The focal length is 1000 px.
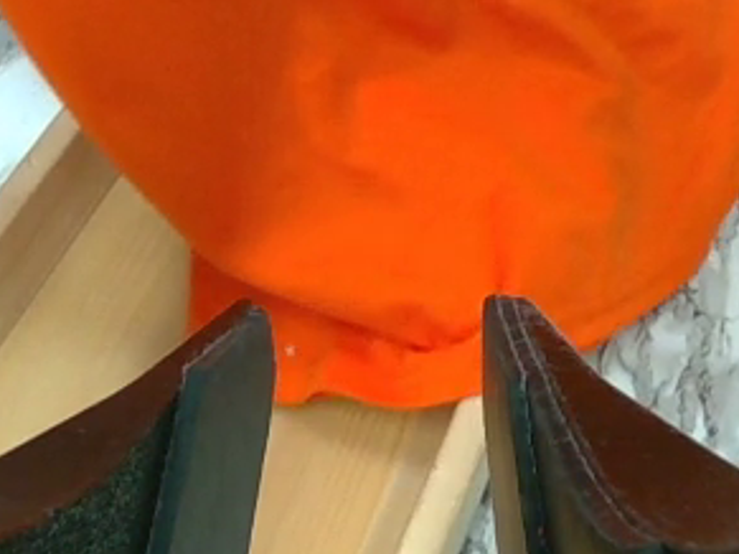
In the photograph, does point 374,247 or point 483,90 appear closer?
point 374,247

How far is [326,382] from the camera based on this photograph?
1.298 ft

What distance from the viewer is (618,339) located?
435mm

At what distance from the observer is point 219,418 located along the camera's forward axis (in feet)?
0.36

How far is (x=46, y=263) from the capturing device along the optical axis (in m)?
0.46

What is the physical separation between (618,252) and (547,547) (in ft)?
1.09

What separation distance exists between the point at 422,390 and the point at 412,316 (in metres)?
0.03

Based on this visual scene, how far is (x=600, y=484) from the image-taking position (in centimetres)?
8.0

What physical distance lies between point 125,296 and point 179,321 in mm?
29

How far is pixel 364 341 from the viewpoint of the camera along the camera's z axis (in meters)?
0.39

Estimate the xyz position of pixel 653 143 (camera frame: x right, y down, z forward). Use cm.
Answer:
(12.7, -5.9, 43.4)

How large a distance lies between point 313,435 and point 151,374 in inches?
12.42

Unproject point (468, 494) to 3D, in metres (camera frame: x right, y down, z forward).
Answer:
(0.036, 0.078, 0.364)

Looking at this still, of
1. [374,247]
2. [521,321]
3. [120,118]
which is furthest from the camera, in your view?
[374,247]

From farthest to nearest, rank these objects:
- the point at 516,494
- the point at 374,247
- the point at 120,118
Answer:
the point at 374,247 → the point at 120,118 → the point at 516,494

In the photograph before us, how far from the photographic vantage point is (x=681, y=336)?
0.43m

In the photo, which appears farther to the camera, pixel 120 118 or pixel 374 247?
pixel 374 247

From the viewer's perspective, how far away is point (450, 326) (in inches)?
15.03

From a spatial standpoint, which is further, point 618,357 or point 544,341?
point 618,357

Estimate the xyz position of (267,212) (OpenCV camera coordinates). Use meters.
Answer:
(-0.038, -0.025, 0.377)

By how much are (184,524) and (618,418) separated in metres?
0.04

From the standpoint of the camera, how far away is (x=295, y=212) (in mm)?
381

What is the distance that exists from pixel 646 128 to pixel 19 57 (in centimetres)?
34.1
